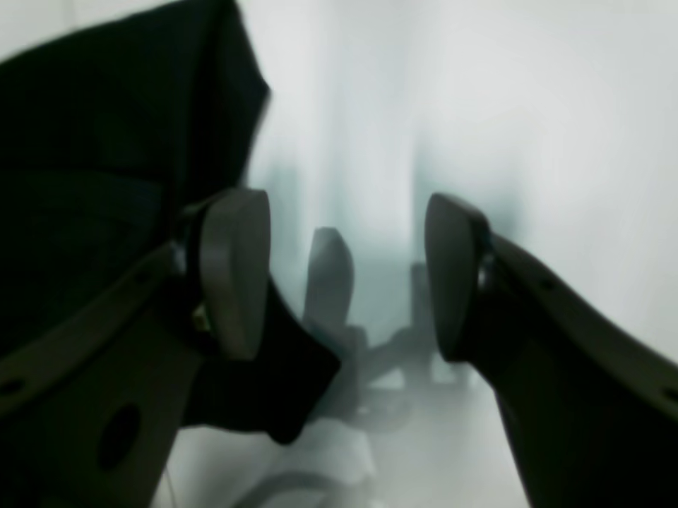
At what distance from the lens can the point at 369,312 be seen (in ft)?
0.573

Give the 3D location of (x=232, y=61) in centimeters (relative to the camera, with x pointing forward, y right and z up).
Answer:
(16.7, -4.6, 8.3)

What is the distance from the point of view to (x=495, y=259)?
84mm

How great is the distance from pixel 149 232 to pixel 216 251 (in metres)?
0.119

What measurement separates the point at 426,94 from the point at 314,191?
6.2 centimetres

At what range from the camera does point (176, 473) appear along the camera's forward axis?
0.205 m

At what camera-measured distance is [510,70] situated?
0.502 ft

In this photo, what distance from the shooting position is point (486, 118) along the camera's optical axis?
0.157 metres

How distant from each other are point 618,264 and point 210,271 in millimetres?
160

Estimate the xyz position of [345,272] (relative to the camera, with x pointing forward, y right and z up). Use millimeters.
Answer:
(174, 3, -8)

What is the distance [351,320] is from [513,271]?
105 mm

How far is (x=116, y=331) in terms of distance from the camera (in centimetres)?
6.6

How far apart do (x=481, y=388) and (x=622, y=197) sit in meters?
0.098

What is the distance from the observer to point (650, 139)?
149 mm

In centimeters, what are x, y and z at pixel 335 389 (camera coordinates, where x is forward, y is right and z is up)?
(18.3, -0.2, -6.4)

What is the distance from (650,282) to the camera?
6.14 inches

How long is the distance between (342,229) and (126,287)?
0.104 meters

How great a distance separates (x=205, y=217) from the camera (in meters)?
0.091
